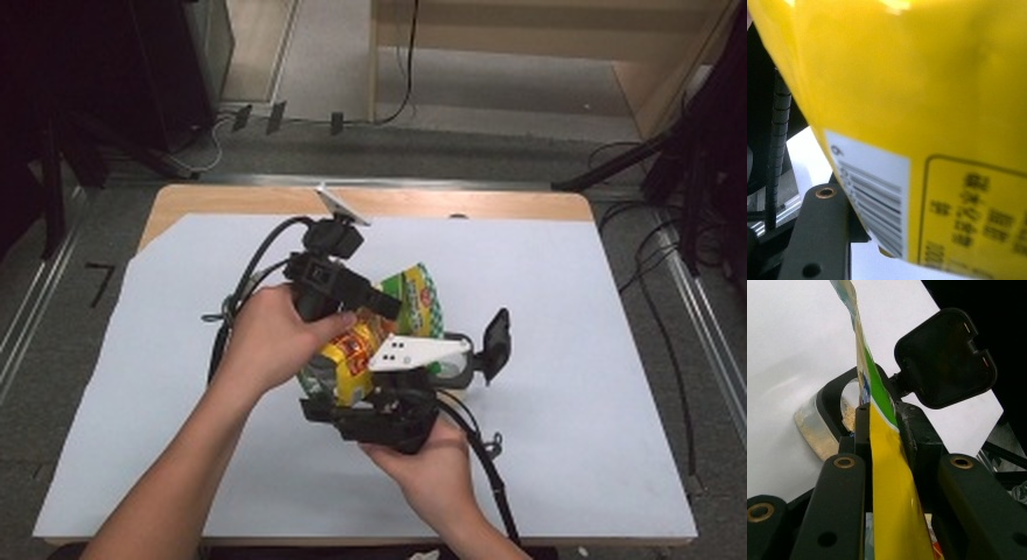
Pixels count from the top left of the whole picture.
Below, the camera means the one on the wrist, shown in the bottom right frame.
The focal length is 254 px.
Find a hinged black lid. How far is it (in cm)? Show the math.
Position in the image: (944, 360)
Endpoints: (920, 325), (962, 401)
Size in pixels = √((962 - 920)² + (401 - 325)²) = 87 px
Physical size ≈ 7.2 cm
Distance from the camera = focal length × physical size / size in pixels = 254 × 7.2 / 87 = 21.0 cm
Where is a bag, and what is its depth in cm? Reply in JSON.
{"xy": [888, 477], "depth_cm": 8.0}
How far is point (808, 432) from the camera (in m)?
0.254
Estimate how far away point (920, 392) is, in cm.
23.6
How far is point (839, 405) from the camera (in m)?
0.205
